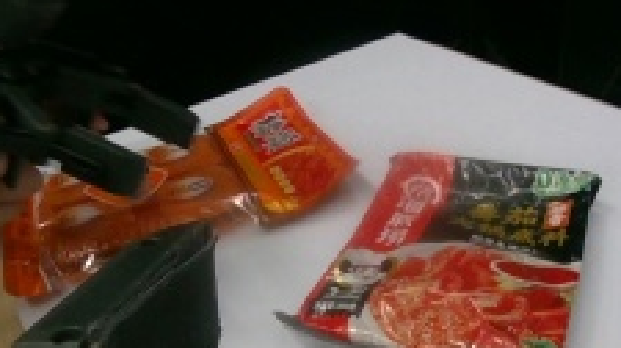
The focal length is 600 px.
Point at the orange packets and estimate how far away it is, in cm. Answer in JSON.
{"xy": [166, 183], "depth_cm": 46.6}
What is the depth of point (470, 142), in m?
0.523
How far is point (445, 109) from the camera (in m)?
0.579
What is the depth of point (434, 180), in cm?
43.6
